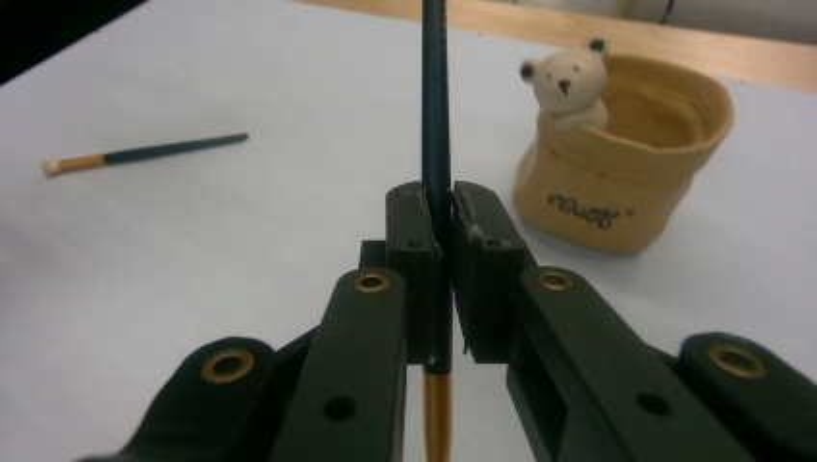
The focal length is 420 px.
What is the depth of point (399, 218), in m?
0.092
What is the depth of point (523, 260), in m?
0.080
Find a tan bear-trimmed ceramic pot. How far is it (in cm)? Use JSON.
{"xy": [625, 164], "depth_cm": 17.5}
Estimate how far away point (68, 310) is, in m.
0.241
